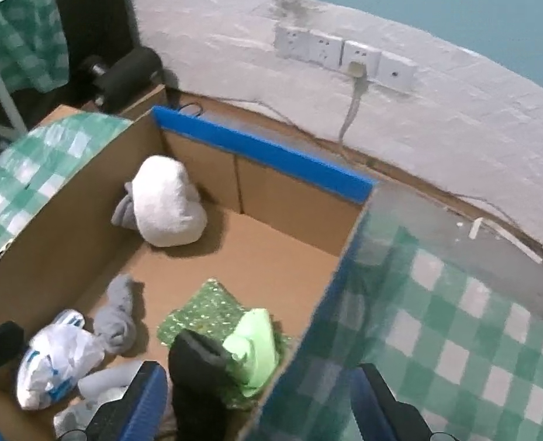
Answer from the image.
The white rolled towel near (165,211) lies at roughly 0.303m from the camera.
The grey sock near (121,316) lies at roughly 0.282m from the camera.
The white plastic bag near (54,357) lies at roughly 0.247m from the camera.
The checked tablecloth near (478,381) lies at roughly 0.276m from the camera.
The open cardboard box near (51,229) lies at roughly 0.270m from the camera.
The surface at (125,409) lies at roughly 0.077m from the camera.
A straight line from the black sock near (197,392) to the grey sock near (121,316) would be 0.101m long.
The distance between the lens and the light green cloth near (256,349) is 0.261m.
